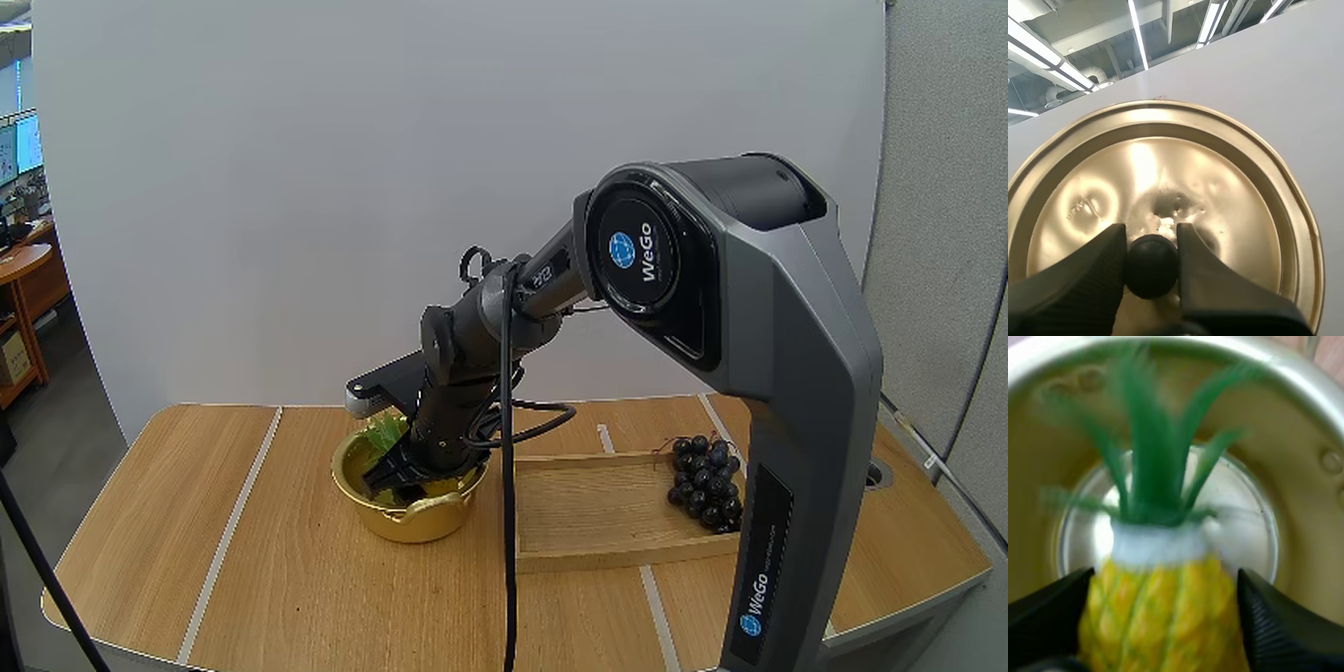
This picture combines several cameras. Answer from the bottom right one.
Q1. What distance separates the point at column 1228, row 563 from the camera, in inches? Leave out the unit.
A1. 5.8

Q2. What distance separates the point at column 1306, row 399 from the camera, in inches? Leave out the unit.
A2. 3.5

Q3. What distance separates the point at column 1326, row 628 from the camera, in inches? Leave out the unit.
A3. 2.5

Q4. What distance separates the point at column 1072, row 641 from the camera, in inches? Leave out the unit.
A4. 3.9

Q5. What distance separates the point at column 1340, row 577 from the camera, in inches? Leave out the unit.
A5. 3.8

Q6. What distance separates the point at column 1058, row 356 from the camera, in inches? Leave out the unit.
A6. 3.7

